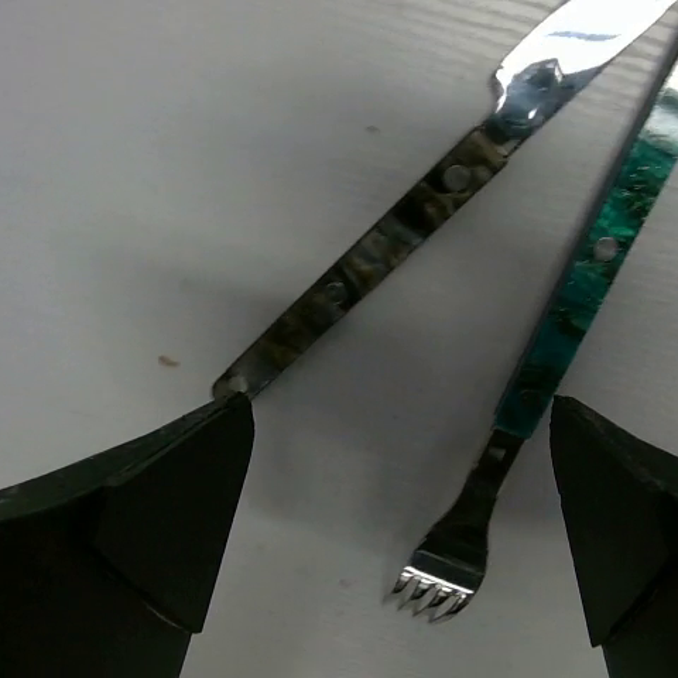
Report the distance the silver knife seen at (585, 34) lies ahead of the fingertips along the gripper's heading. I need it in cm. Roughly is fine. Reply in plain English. The gripper's remaining advance to be level with the silver knife seen at (585, 34) is 5 centimetres.
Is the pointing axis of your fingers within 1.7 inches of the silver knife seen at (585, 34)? no
